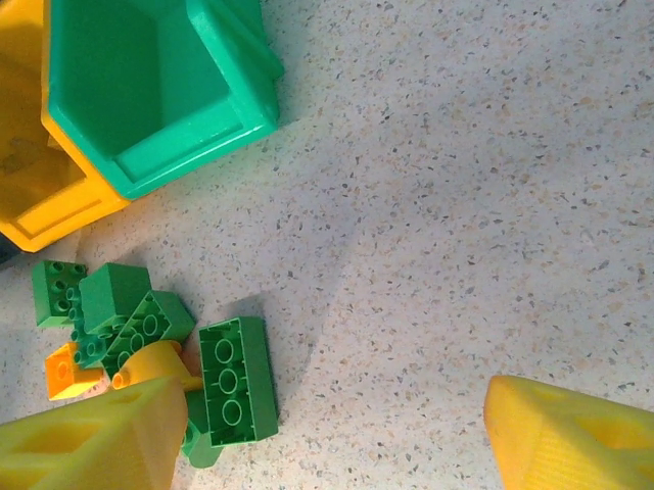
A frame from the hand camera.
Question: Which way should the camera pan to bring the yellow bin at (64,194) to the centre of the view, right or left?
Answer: Left

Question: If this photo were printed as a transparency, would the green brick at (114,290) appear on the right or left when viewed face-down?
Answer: Right

